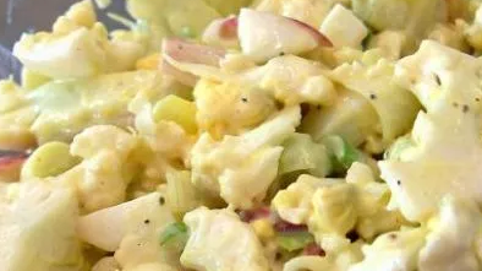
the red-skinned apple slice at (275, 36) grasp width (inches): 0.4
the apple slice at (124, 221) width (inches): 0.4
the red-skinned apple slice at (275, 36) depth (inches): 12.6
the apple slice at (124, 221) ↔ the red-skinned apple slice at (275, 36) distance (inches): 2.2
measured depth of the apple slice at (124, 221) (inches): 11.8
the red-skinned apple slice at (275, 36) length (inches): 0.8
